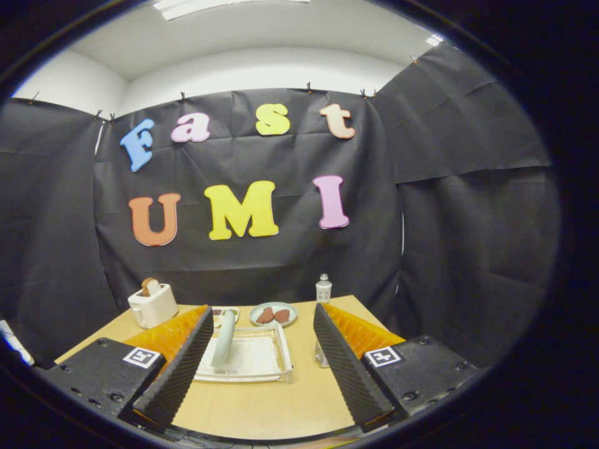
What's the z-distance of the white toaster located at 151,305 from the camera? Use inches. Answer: 20.8 inches
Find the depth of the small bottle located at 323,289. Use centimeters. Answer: 74.3 centimeters
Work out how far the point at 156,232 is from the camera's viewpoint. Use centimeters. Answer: 85.5 centimeters
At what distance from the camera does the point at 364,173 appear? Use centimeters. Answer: 107.1 centimeters
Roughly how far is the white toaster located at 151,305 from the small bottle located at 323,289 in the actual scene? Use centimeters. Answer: 66.4 centimeters
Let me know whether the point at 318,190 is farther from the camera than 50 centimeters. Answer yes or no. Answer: yes
